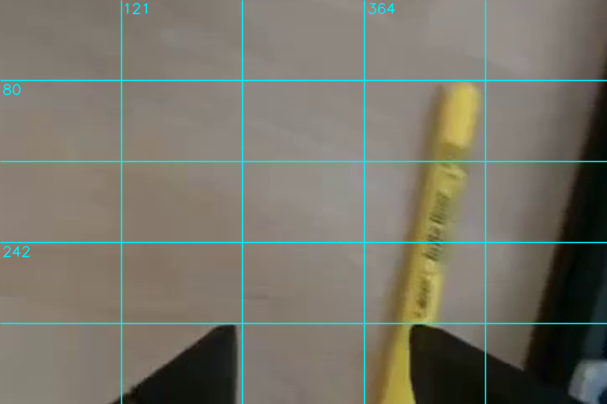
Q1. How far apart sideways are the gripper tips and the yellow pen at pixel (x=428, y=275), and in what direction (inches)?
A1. 1.4 inches to the right

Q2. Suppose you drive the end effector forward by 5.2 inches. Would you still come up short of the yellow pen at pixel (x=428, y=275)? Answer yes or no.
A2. no

